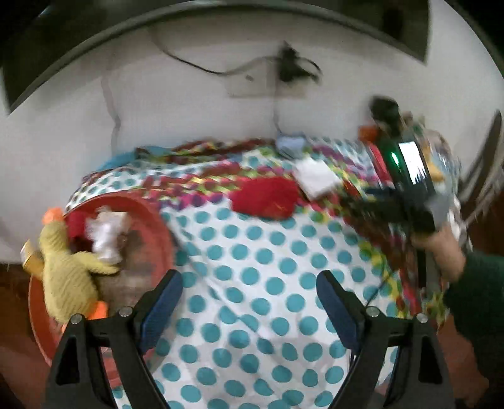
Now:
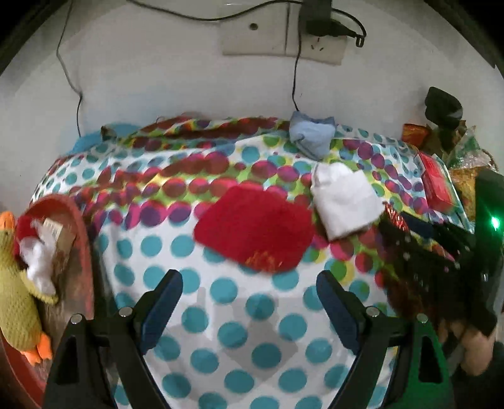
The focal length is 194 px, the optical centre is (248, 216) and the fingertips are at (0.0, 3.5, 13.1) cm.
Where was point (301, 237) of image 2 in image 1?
[292, 200]
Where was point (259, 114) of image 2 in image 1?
[254, 136]
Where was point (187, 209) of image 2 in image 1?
[220, 194]
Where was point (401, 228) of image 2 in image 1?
[358, 193]
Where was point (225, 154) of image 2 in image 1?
[237, 162]
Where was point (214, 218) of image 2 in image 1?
[241, 194]
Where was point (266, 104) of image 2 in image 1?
[258, 129]
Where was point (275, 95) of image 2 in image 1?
[264, 122]
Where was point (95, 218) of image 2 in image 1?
[152, 206]
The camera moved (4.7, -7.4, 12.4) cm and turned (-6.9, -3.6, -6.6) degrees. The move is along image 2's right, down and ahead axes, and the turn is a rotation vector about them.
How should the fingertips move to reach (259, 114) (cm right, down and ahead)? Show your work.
Same point in image 1: (254, 136)
Lens distortion: too large to triangulate
Depth ≈ 28.3 cm
Right of the camera ≈ 1.8 cm
Down from the camera ≈ -16.8 cm
Offset = (right, down, depth) − fingertips = (1.8, -16.8, 28.3) − (0.0, 3.5, 13.1) = (1.8, -20.3, 15.2) cm
Is that point where the fingertips would close? no
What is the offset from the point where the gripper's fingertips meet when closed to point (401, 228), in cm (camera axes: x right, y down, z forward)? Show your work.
Same point in image 1: (358, 193)
Lens distortion: too large to triangulate
Depth ≈ 16.3 cm
Right of the camera ≈ 16.8 cm
Down from the camera ≈ 1.3 cm
Offset = (right, down, depth) − fingertips = (16.8, 1.3, 16.3) − (0.0, 3.5, 13.1) = (16.8, -2.2, 3.2) cm
Is that point where the fingertips would close? no
